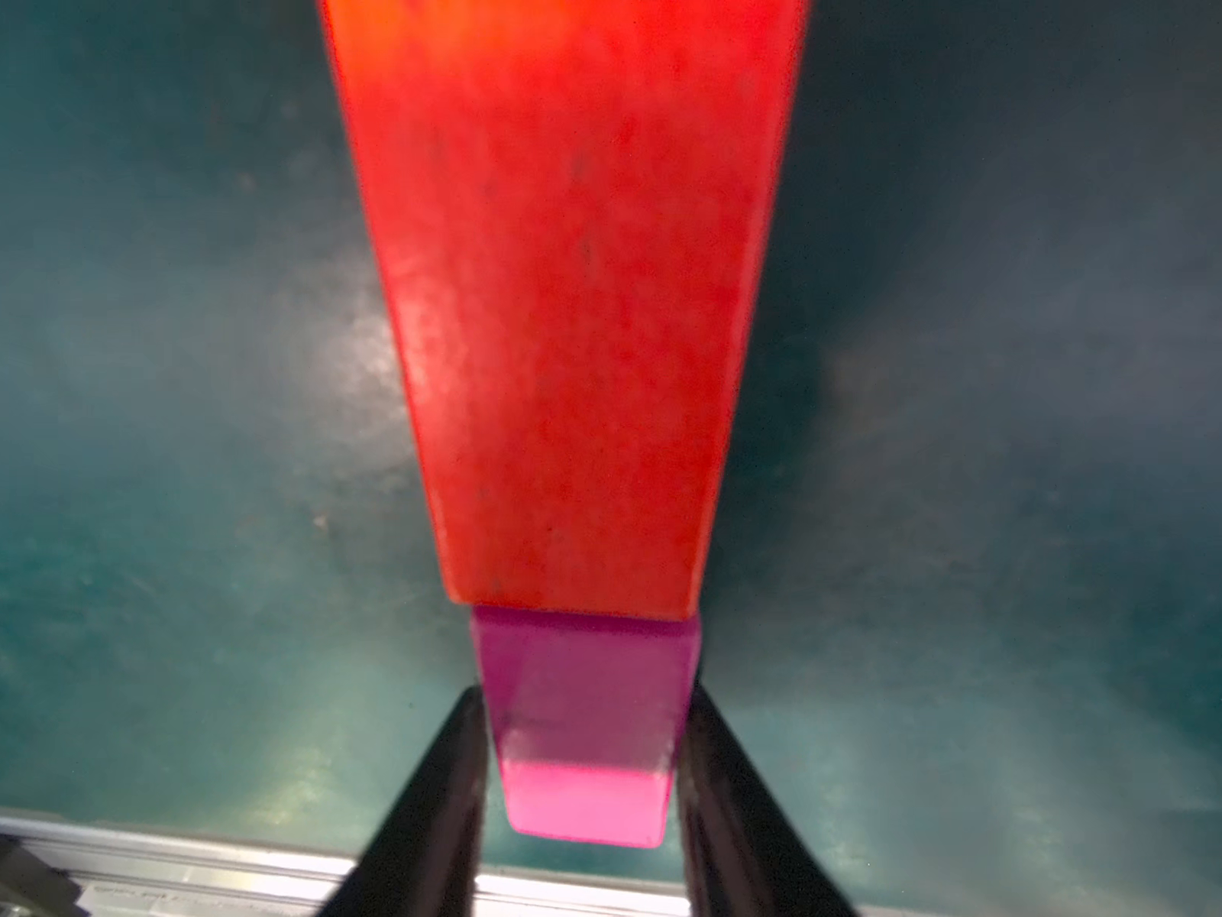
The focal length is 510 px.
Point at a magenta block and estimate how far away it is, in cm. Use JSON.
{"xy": [589, 679], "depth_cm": 7.5}
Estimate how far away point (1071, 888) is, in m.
0.126
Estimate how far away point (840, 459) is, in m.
0.066
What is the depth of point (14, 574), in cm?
9.5
